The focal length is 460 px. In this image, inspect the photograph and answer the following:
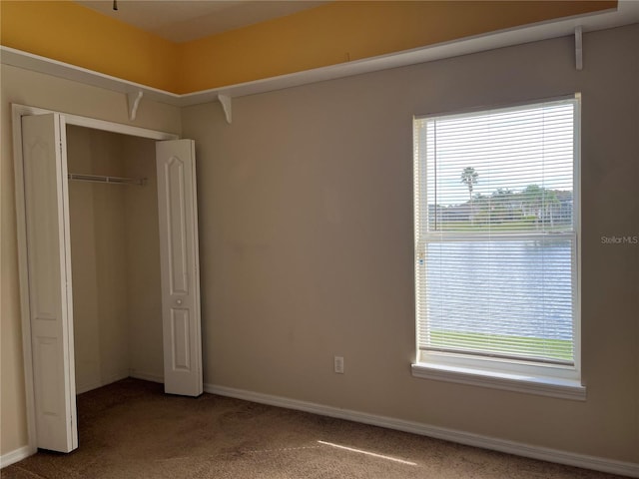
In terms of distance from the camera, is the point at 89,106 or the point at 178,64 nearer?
the point at 89,106

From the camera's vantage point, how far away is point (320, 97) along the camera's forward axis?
3.37 meters

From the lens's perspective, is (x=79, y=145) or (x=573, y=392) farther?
(x=79, y=145)

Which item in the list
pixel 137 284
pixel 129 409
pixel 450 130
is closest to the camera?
pixel 450 130

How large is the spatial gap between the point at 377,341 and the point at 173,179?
2.13 meters

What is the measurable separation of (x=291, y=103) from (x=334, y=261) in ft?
4.14

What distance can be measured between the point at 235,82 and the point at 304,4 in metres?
0.85

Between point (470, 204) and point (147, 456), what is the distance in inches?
104

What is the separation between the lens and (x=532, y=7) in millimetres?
2678

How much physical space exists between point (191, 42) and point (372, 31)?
5.64 ft

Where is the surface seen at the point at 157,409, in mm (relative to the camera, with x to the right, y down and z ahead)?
(-1295, 1358, 3635)

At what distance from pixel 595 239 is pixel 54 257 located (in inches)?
128

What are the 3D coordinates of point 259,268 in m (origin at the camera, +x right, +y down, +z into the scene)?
(-0.49, 0.24, 3.70)

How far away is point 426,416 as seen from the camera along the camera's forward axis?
10.1ft

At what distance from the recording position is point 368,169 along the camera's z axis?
3.21 metres

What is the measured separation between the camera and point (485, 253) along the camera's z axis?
296 cm

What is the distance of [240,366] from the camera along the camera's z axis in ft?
12.6

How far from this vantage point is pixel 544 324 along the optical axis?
9.21 feet

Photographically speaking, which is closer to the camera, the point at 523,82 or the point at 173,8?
the point at 523,82

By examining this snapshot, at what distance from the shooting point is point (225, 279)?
3.88 meters

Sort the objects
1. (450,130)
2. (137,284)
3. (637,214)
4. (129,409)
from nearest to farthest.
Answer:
(637,214) < (450,130) < (129,409) < (137,284)

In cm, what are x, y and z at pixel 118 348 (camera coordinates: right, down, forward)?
(-195, 106, 442)

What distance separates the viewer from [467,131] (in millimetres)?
2975
